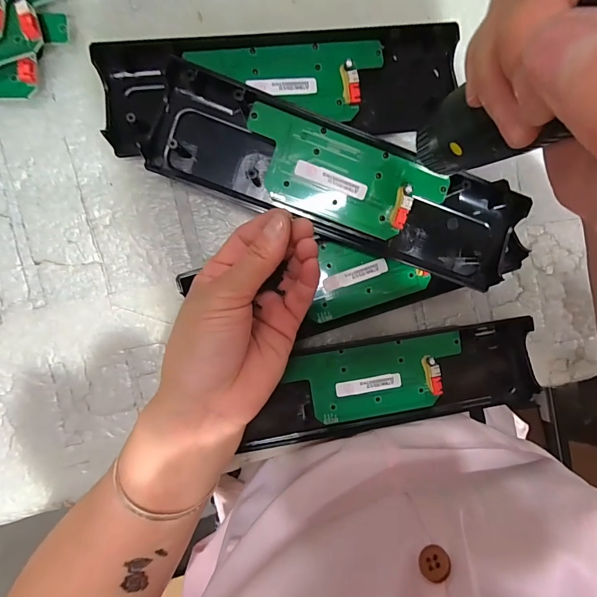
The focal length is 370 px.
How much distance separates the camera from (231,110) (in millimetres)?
248

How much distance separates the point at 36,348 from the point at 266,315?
173 mm

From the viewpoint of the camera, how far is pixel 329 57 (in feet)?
0.858

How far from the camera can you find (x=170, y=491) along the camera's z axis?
7.83 inches

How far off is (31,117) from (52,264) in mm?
101

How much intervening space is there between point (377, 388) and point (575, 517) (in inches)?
5.82

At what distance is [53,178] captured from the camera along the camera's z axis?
0.274 m

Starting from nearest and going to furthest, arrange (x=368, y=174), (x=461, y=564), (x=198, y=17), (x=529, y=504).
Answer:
1. (x=461, y=564)
2. (x=529, y=504)
3. (x=368, y=174)
4. (x=198, y=17)

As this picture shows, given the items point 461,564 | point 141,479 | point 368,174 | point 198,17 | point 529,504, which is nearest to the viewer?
point 461,564

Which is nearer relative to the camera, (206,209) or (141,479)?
(141,479)

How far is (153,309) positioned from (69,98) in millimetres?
156

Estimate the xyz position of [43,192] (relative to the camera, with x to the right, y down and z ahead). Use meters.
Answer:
(-0.176, -0.074, 0.275)

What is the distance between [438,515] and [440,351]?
5.69 inches

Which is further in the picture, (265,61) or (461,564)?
(265,61)

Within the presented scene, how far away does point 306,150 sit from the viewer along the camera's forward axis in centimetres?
24.3

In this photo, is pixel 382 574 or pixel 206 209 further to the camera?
pixel 206 209

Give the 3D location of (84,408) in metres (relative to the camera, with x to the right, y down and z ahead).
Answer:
(-0.153, 0.080, 0.280)

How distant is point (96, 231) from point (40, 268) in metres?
0.046

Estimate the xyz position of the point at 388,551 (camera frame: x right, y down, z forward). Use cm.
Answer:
(3.6, 9.9, 14.1)

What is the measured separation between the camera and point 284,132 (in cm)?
24.2

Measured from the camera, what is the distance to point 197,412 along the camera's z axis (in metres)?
0.190

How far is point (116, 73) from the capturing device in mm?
260

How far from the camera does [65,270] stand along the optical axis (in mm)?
276
